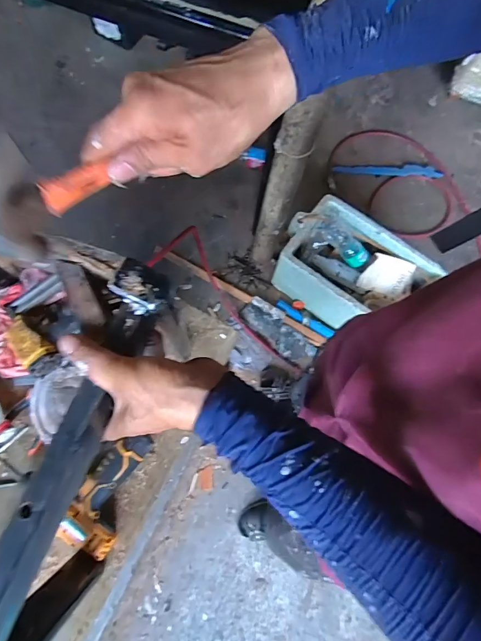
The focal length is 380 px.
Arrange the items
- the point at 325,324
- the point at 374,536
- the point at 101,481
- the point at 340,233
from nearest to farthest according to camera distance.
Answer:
the point at 374,536
the point at 101,481
the point at 340,233
the point at 325,324

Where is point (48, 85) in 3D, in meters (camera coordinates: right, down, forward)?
(-0.728, -0.893, 1.350)

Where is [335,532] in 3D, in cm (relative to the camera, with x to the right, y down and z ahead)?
(6.2, 13.9, 27.0)

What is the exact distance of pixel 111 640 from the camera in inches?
44.64

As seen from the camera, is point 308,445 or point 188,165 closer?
point 188,165

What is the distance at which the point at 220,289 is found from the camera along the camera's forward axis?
50.89 inches

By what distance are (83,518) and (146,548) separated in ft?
2.014

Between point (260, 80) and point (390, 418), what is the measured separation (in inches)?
11.19

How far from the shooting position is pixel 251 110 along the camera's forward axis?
0.788 ft

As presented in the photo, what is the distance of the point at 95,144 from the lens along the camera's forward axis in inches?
9.81

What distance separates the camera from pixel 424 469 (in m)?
0.278

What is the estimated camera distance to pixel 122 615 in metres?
1.148

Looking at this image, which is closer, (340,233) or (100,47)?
(340,233)

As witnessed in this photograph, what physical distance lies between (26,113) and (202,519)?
62.63 inches

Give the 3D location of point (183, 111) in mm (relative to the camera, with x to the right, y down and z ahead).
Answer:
(-36, -131, 229)

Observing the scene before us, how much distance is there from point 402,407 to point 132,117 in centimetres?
29.7

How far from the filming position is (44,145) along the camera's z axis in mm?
1451

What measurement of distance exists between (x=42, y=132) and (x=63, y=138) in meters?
0.080

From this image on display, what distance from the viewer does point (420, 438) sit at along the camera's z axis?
0.933 ft

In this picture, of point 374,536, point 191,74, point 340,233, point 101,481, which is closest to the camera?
point 191,74

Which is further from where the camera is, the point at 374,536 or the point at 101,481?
the point at 101,481

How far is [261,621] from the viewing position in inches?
46.19

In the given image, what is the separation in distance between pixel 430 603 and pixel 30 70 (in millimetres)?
1941
